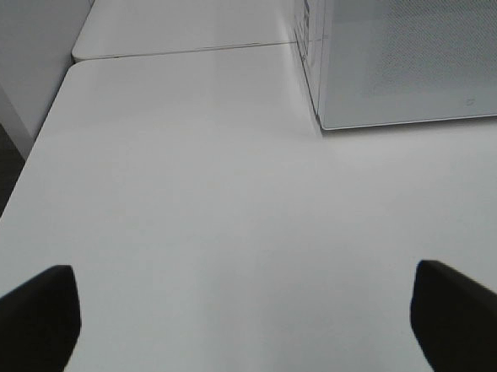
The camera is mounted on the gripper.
**Question:** up or down in the picture so the gripper points at the microwave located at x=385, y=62
**Answer:** up

**Question:** From the tips of the fingers, how far forward along the approach axis is the microwave? Use m. Digits only.
**Answer:** 0.347

